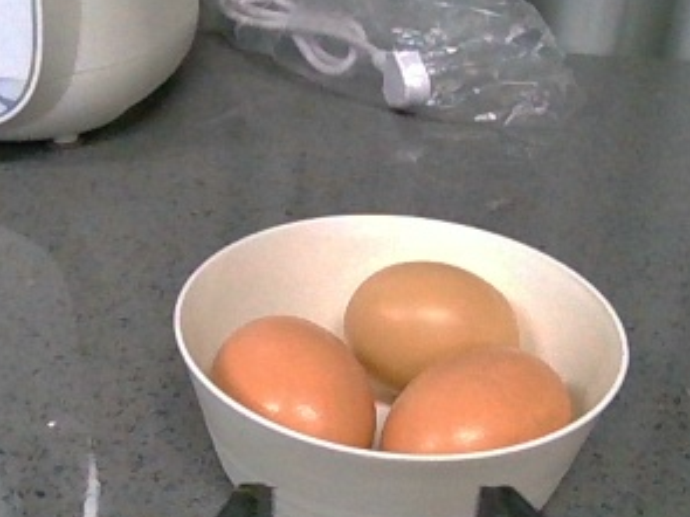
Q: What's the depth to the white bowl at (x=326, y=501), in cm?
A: approximately 22.0 centimetres
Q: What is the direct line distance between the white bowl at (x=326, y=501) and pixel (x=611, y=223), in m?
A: approximately 0.251 metres
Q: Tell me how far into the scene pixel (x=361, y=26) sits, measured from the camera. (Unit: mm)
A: approximately 555 millimetres
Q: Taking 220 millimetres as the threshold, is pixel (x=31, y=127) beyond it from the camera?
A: yes
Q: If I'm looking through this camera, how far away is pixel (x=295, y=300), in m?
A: approximately 0.294 metres
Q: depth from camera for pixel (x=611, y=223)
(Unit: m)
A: approximately 0.427 metres
